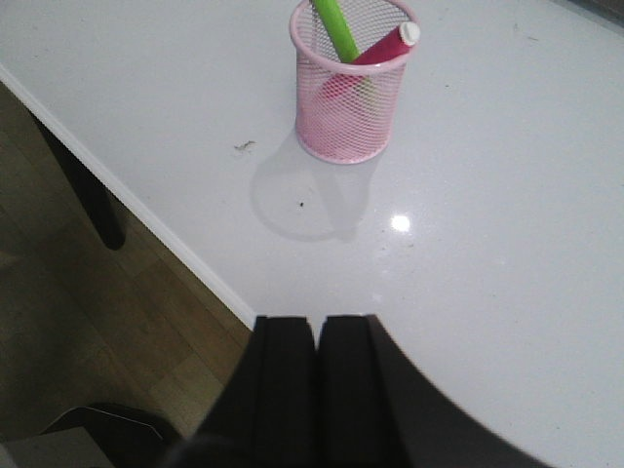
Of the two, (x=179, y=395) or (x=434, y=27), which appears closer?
(x=434, y=27)

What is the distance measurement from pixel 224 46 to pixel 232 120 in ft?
0.32

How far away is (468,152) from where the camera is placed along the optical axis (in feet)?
1.31

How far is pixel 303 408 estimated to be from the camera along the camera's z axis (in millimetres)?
82

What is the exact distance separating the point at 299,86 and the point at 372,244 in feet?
0.42

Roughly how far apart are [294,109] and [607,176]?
0.862ft

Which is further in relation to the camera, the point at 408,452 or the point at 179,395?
the point at 179,395

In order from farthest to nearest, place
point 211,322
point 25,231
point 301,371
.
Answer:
point 25,231
point 211,322
point 301,371

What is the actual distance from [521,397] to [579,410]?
0.115 feet

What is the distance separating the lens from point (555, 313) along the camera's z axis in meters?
0.33

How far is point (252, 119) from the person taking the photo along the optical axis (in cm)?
41.5

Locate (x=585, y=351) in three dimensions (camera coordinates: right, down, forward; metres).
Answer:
(0.179, 0.083, 0.314)

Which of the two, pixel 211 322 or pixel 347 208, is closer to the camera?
pixel 347 208

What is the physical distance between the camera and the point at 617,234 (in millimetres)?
362

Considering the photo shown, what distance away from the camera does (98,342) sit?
111.7cm

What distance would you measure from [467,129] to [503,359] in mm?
198

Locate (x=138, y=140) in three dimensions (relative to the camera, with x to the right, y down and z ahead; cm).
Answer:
(-14.1, -6.8, 40.0)

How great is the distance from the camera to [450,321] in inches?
12.68

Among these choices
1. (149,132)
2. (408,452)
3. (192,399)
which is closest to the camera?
(408,452)

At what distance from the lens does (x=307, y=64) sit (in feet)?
1.05

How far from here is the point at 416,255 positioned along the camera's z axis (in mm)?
348

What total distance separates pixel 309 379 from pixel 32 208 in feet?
4.68

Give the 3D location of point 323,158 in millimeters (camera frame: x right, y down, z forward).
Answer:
(12, -52, 391)
